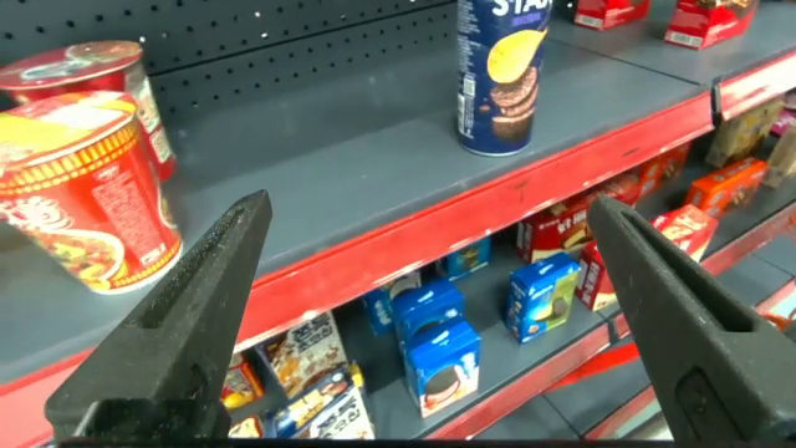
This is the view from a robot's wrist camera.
If you guide a person sharing the camera's view toward the cup noodle by clock directions, with 12 straight ahead, is it closer to 9 o'clock or 3 o'clock?
A. 3 o'clock
B. 9 o'clock
A. 3 o'clock
Does the cup noodle fall inside the right half of the frame?
A. no
B. yes
B. yes
